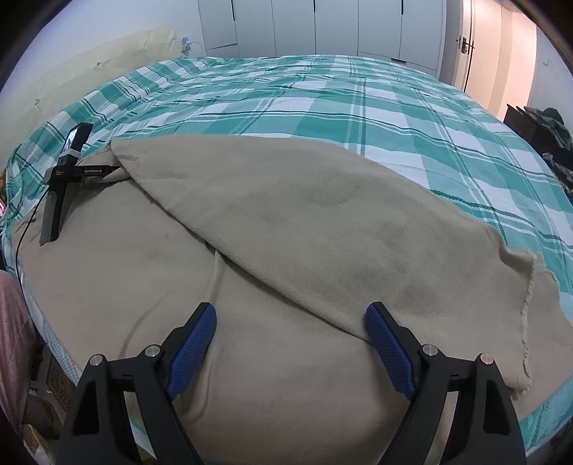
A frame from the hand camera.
(1) Do you have the bedspread in sight? Return a boolean.
Solution: True
(2) What is the range offset of the spot at (367, 68) behind the spot at (203, 225)?
Solution: Roughly 50.2 cm.
(3) How far does the spot at (177, 165) lie from the point of view of this shot?
Solution: That's 22.8 cm.
